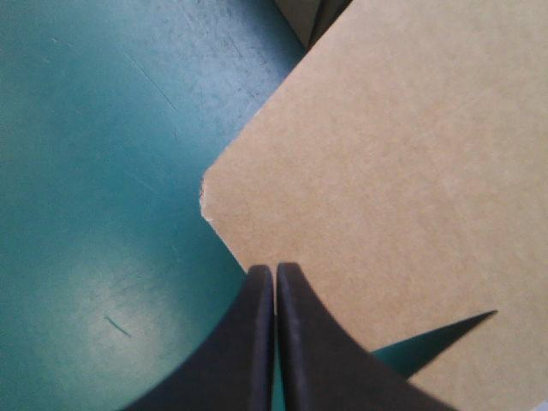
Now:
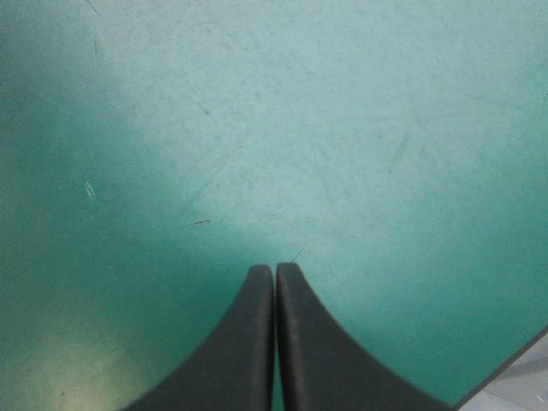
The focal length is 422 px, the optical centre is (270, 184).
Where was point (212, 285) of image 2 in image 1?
hidden
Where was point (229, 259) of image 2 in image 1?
hidden
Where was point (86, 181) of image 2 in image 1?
[174, 247]
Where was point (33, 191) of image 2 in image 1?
[136, 253]
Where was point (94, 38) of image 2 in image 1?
[175, 130]
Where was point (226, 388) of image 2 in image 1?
on the gripper
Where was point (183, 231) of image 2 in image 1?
hidden
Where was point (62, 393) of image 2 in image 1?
hidden
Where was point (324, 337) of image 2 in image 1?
on the gripper
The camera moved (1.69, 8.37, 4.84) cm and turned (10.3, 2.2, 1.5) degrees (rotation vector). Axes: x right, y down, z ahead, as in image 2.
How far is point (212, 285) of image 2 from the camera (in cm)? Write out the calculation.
Match in image 1: hidden, so can't triangulate
Estimated depth ~ 18.4 cm
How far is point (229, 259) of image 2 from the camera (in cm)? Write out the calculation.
Match in image 1: hidden, so can't triangulate
Estimated depth ~ 18.6 cm
